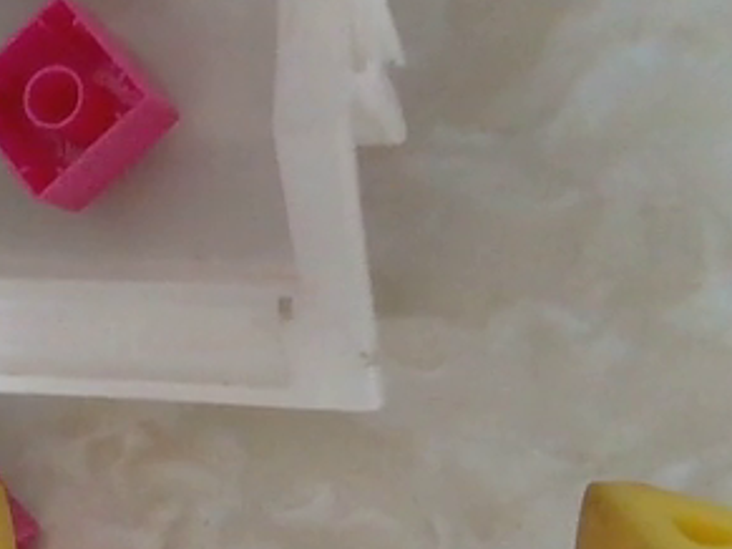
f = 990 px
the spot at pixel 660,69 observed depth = 0.202 m
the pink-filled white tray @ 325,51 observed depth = 0.132 m
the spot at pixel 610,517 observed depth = 0.090 m
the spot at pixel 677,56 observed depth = 0.201 m
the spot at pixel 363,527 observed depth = 0.205 m
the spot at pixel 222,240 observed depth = 0.211 m
